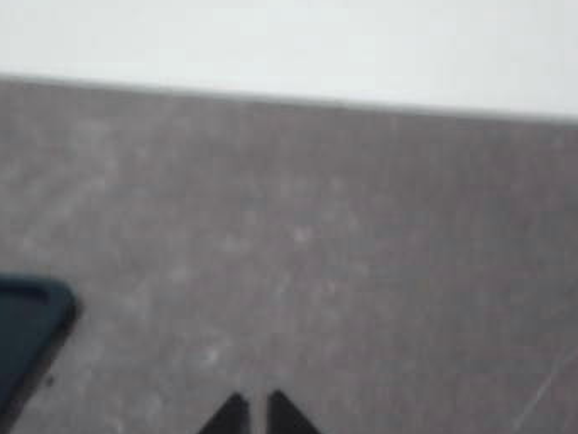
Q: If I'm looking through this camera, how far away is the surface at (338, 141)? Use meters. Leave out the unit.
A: 0.627
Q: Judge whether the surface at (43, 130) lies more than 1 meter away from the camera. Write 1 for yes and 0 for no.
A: 0
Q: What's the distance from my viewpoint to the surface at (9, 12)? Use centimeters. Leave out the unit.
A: 71.5
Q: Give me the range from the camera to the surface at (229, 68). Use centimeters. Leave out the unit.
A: 71.5
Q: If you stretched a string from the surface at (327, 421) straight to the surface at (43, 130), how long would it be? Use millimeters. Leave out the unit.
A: 396
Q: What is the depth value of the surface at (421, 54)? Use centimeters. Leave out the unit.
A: 69.1
